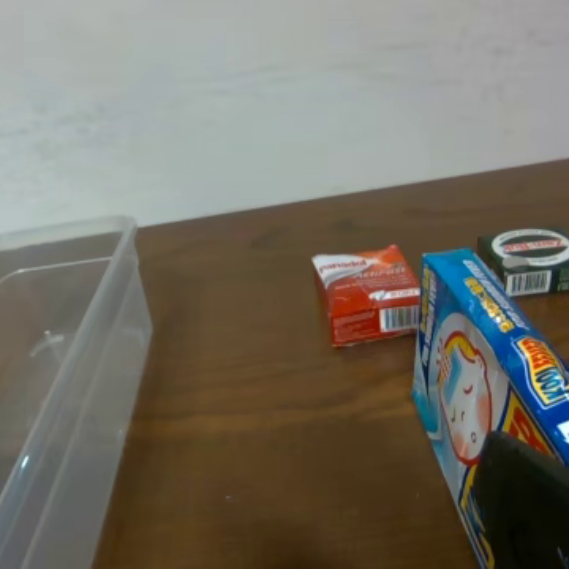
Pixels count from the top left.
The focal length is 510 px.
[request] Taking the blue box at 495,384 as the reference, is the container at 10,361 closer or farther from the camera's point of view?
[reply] farther
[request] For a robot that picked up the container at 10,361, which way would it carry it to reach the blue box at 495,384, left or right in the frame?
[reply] right
